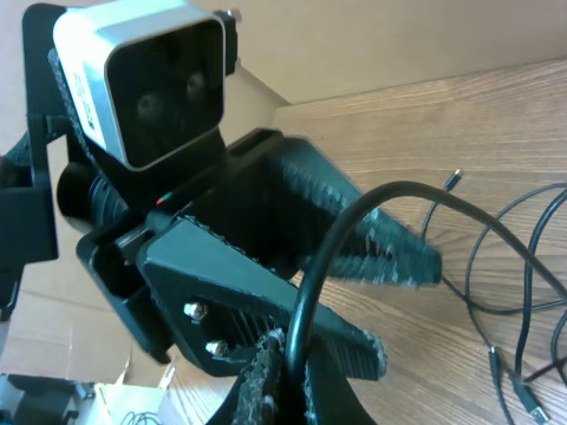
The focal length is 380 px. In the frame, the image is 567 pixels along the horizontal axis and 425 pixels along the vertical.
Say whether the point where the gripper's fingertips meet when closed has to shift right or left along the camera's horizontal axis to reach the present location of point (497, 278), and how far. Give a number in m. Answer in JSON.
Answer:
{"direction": "right", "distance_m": 0.251}

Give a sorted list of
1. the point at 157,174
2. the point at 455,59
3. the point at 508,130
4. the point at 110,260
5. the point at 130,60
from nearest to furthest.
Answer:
the point at 130,60 < the point at 110,260 < the point at 157,174 < the point at 508,130 < the point at 455,59

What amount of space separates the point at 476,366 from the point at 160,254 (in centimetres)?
43.3

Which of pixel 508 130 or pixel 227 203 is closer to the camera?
pixel 227 203

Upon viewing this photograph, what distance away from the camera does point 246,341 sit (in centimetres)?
14.0

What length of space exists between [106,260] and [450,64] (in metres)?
0.602

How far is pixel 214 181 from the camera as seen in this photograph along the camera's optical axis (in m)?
0.153

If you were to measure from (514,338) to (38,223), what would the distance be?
45.3 centimetres

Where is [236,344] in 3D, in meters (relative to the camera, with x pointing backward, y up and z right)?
(-0.141, -0.048, -0.017)

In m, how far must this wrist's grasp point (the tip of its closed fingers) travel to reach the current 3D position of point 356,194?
0.067

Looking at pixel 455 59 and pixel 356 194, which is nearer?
pixel 356 194

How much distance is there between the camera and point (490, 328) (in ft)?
1.410

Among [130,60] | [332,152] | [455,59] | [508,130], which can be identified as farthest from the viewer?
[332,152]

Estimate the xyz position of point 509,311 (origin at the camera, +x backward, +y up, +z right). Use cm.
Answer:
(-42.1, -11.2, 25.7)

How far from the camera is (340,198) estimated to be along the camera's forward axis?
0.143 meters

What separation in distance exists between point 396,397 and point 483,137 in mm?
372

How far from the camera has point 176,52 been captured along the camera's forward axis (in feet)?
0.386

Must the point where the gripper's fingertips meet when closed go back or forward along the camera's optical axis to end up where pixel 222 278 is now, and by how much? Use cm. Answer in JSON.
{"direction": "forward", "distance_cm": 2.3}

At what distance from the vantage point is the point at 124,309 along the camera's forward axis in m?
0.145

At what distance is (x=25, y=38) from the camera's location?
174 mm

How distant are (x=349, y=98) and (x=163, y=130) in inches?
28.26

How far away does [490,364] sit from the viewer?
1.345ft

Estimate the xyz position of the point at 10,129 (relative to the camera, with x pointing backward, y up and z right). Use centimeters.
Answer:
(-69.6, 14.8, -48.4)

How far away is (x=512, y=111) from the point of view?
1.659 feet

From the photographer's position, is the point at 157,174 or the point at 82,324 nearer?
the point at 157,174

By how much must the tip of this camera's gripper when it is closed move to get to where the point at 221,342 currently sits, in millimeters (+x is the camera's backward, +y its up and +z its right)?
(-47, -14, -27)

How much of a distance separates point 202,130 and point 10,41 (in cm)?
73.8
